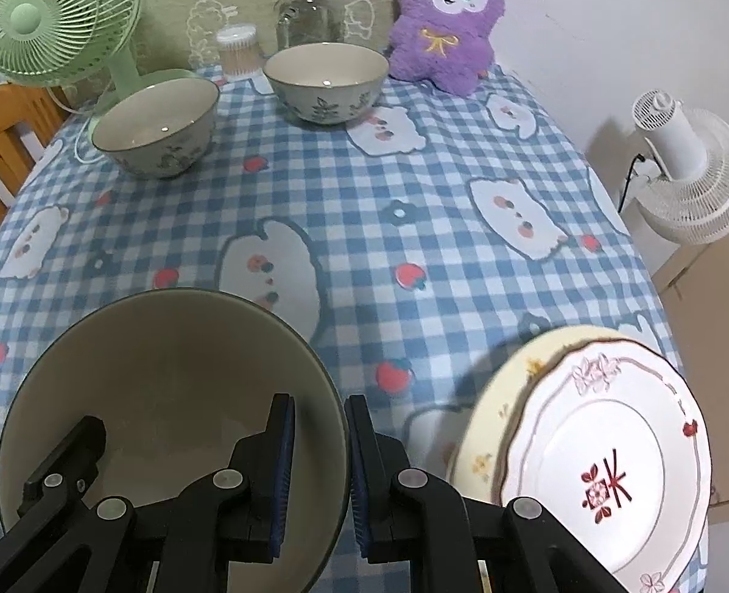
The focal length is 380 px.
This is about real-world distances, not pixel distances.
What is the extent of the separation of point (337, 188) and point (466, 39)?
269 millimetres

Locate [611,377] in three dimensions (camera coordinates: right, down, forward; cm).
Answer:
(15.6, 4.8, 19.4)

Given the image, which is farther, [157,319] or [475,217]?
[475,217]

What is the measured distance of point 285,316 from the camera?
24.8 cm

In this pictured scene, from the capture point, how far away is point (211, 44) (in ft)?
1.38

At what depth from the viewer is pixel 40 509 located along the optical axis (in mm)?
62

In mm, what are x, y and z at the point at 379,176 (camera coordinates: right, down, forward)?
(15, -108, 326)

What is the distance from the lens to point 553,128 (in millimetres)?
386

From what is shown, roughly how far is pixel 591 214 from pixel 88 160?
560 mm

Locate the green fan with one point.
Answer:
[44,16]

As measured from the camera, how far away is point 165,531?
0.06 meters

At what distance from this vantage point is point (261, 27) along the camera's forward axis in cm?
41.4

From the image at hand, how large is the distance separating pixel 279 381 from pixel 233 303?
0.103 ft

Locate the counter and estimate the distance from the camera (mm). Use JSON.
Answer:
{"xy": [379, 209], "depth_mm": 306}

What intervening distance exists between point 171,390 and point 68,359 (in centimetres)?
4.7

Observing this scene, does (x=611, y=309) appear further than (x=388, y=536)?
Yes

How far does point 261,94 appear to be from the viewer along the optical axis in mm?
400

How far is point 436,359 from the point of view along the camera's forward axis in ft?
0.78

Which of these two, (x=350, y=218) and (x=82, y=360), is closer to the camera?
(x=82, y=360)
